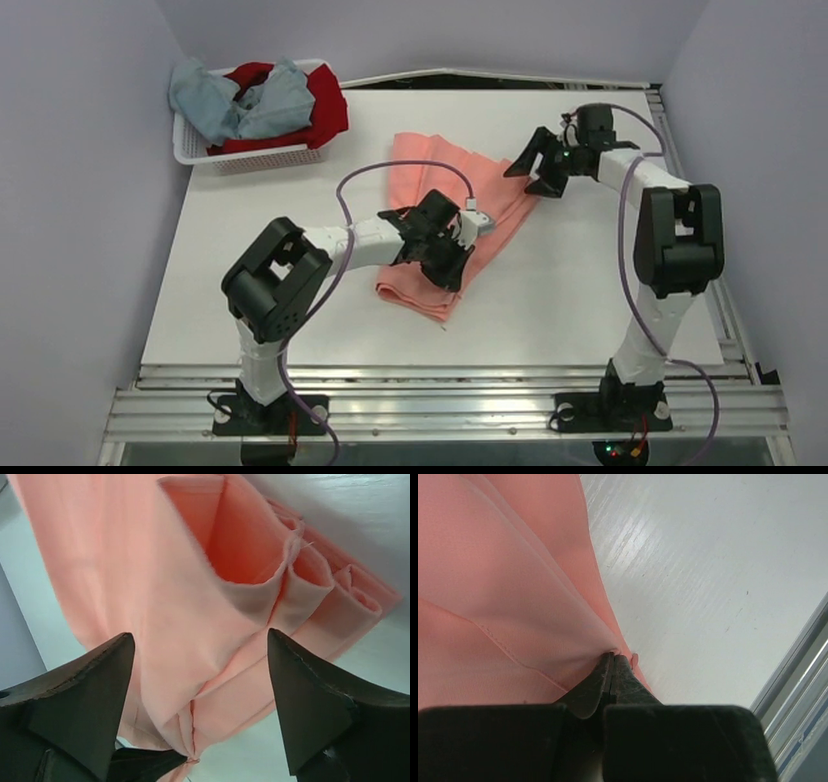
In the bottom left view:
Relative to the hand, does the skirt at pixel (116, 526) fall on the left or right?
Left
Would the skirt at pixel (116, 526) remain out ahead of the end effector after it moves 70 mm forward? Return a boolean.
True
